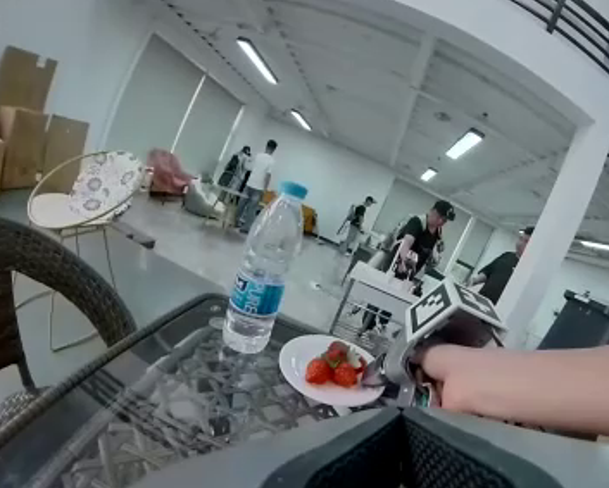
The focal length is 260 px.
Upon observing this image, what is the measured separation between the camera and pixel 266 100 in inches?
221.92

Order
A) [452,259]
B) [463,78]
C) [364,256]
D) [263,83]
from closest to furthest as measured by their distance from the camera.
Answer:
1. [463,78]
2. [364,256]
3. [452,259]
4. [263,83]

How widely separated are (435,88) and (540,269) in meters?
2.270

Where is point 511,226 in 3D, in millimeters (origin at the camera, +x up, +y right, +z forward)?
(439, 3645, 3727)

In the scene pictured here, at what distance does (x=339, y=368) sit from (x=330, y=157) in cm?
536.7

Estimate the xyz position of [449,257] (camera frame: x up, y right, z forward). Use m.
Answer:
(-0.207, 2.642, 4.310)

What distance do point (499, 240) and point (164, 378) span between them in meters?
5.124

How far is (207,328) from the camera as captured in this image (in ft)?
1.185

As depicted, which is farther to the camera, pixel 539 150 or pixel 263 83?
pixel 263 83

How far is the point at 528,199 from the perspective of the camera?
3308 mm

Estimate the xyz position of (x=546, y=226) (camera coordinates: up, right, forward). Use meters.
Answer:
(0.184, 1.617, 1.292)

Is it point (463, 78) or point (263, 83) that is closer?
point (463, 78)

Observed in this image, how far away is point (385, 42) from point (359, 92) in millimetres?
1433

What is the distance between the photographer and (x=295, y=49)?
3167 mm

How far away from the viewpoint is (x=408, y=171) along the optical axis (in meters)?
4.646

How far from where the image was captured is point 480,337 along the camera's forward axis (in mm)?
197

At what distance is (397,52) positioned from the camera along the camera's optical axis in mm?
2226

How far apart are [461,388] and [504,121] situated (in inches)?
124.90

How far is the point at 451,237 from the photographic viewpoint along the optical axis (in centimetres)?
428.4

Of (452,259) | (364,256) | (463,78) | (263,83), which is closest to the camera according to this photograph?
(463,78)

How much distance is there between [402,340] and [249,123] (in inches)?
248.61

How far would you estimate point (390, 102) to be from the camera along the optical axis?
3379mm
